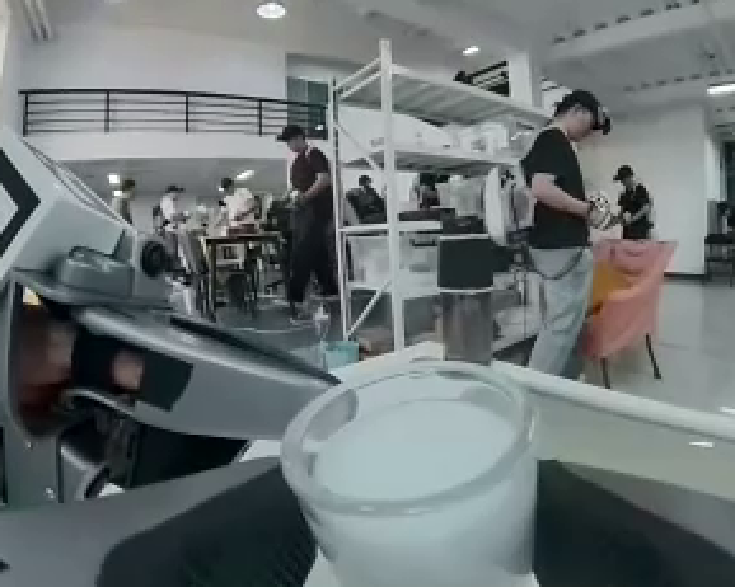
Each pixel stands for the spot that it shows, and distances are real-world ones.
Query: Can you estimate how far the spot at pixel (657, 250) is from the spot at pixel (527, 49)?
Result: About 256.4 cm.
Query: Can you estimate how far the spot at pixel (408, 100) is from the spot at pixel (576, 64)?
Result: About 285.9 cm.
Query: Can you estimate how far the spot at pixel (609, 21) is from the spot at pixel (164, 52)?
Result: About 755.9 cm.
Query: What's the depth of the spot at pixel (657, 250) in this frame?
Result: About 194.6 cm.
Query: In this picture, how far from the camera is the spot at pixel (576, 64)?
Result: About 365.2 cm.
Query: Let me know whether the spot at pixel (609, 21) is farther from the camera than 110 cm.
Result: Yes.
